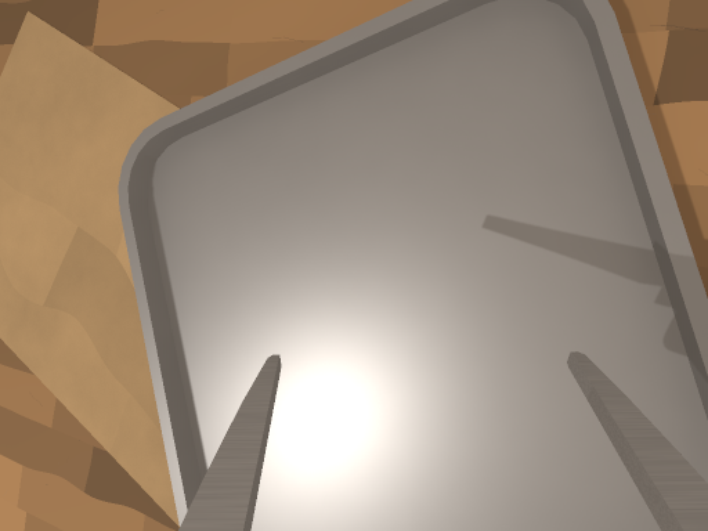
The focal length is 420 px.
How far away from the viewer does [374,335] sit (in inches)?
8.60

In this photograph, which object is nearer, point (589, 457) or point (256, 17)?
point (589, 457)

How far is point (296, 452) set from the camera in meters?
0.23

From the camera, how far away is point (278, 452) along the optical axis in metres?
0.23

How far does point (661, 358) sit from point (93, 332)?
32.4 cm

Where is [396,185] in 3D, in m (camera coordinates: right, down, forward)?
(0.022, -0.041, 0.216)

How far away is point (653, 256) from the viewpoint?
0.18 m

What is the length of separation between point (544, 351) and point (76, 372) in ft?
0.97

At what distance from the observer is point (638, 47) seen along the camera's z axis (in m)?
0.18

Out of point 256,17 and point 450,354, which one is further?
point 256,17

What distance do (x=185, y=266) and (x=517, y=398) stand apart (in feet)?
0.65

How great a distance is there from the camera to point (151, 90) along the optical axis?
0.27 m

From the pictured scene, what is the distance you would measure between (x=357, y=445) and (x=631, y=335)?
0.14 metres

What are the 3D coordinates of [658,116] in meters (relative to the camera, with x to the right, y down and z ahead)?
(0.132, -0.064, 0.182)

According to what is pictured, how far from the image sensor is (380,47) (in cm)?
21.8

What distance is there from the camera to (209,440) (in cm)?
25.0
